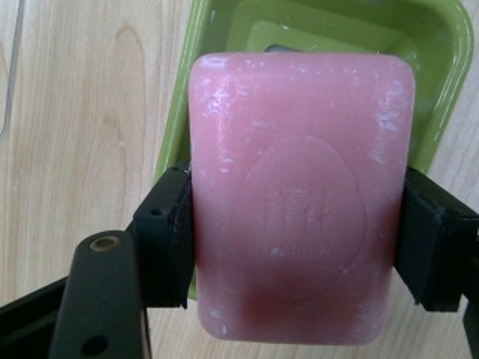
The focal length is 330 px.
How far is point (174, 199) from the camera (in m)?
0.075
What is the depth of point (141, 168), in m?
0.157
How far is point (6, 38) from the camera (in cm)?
15.0
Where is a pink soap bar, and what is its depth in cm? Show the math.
Location: (301, 195)
Edge pixels: (193, 199), (400, 199)
Span in pixels = 400 - 193 = 207 px
Actual span ~ 4.8 cm
Distance = focal length * actual span / span in pixels = 330 * 4.8 / 207 = 7.7 cm
